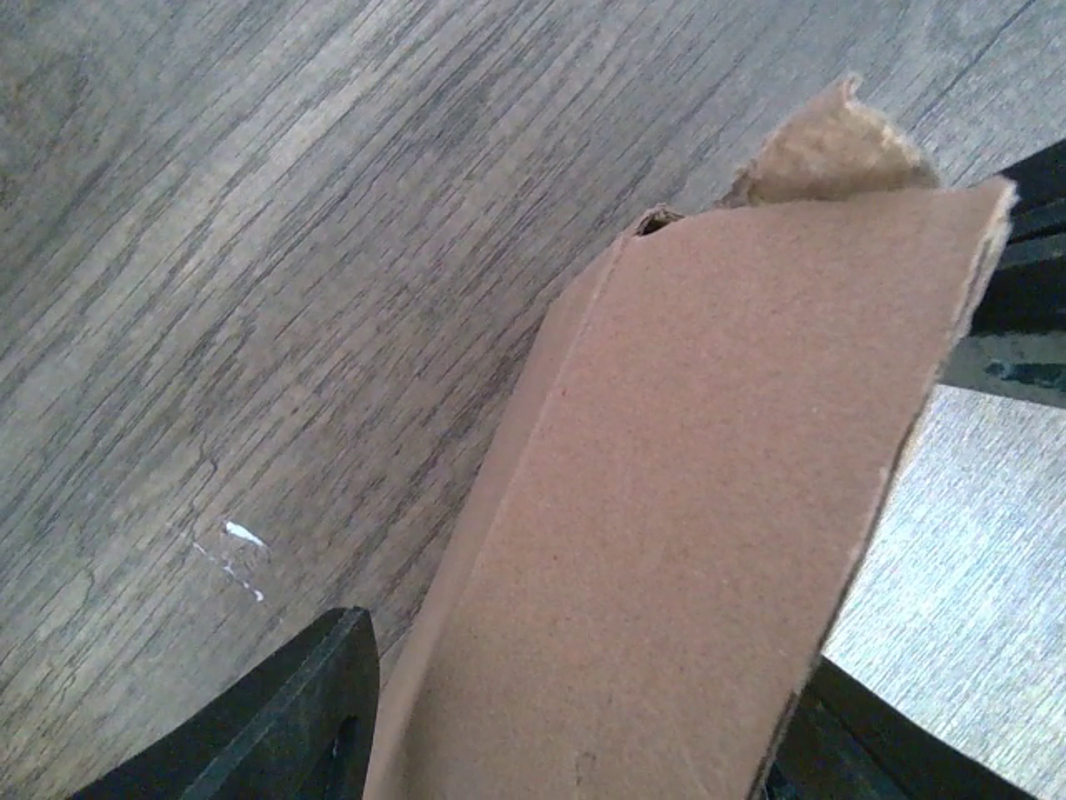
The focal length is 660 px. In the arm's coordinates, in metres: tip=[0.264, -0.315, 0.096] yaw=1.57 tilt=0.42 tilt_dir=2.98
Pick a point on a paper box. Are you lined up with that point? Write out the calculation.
Paper box: pixel (668, 520)
Going straight down, the gripper lands at: (543, 643)
Gap right in the picture ≈ 0.012 m
Gap up in the picture ≈ 0.023 m
Picture right, in the arm's axes = (cos(yaw), sin(yaw)) = (cos(1.57), sin(1.57)) = (0.001, 1.000)
Picture up, in the arm's axes = (-sin(yaw), cos(yaw)) = (-1.000, 0.001)
Move = gap right · picture right + gap up · picture up = 0.012 · (0.001, 1.000) + 0.023 · (-1.000, 0.001) = (-0.023, 0.012) m
New position = tip + move = (0.264, -0.315) + (-0.023, 0.012) = (0.241, -0.303) m
Length of the move = √((-0.023)² + 0.012²) = 0.026 m
Lined up (within 0.02 m)? 0.026 ≥ 0.02, so no
